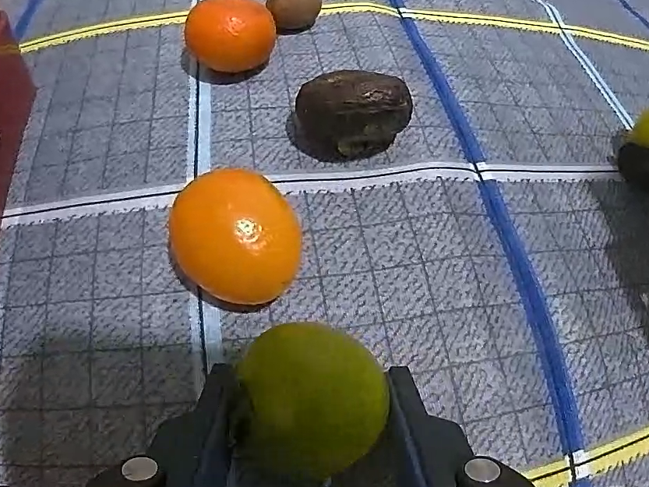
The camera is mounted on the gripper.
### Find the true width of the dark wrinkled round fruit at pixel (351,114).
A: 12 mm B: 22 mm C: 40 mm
C

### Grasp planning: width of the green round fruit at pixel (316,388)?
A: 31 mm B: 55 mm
A

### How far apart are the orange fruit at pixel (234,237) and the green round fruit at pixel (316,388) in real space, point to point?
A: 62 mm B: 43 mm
B

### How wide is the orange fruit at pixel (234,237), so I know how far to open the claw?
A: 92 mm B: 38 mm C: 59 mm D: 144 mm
B

